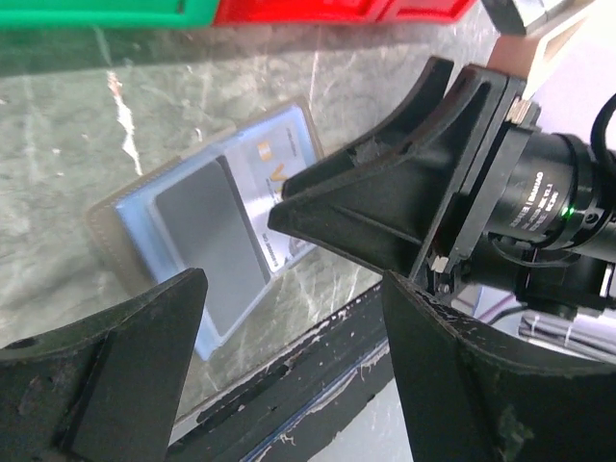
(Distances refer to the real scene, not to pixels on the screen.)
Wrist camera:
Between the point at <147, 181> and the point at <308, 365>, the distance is 19 centimetres.
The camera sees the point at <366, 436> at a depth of 37 centimetres.
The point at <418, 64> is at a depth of 34 centimetres.
